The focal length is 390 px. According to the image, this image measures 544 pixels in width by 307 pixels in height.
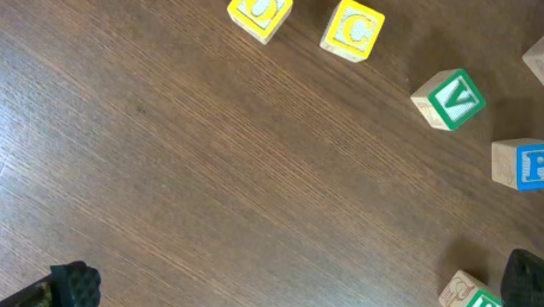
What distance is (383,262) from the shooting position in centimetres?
29.2

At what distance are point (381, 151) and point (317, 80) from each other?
7.0 centimetres

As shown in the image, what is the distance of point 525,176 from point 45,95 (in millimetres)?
336

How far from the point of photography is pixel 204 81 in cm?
27.4

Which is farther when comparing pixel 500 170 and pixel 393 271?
pixel 393 271

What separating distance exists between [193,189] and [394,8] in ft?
0.638

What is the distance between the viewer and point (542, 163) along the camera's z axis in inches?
9.89

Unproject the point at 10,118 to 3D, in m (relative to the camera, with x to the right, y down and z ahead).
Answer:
(-0.185, -0.025, 0.278)

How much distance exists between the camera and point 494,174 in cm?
28.0

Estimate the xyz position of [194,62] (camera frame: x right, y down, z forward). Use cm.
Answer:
(-5.4, -6.4, 27.3)

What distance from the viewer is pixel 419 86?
0.274 m

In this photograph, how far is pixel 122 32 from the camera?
0.886 ft

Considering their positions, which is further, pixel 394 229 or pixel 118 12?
pixel 394 229

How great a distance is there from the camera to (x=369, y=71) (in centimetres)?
27.3

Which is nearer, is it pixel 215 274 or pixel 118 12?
pixel 118 12

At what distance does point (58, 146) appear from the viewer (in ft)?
0.921

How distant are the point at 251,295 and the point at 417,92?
0.195m

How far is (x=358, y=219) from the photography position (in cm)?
28.8

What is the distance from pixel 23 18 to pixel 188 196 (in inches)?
6.59

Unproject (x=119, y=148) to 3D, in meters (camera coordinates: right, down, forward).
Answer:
(-0.109, -0.004, 0.281)

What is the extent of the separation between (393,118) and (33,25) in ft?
0.856
